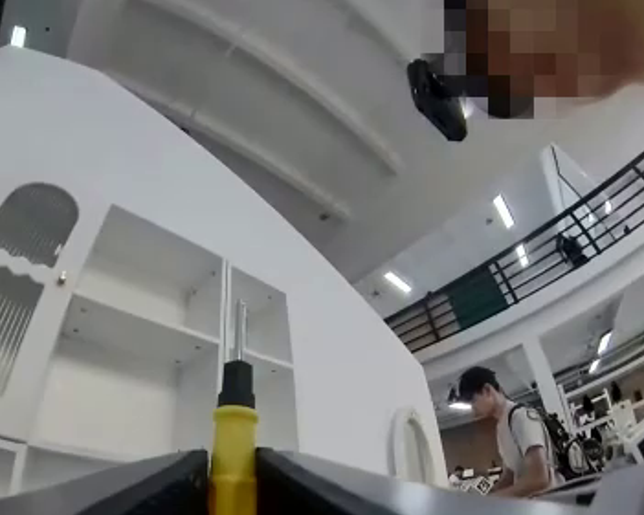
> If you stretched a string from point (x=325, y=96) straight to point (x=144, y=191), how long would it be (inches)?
171.2
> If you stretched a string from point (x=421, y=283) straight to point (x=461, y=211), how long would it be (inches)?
77.1
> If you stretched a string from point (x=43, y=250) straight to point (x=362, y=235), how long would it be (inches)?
231.8
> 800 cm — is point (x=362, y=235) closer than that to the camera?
yes
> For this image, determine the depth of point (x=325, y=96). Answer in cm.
464.3
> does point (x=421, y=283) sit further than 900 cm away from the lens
no
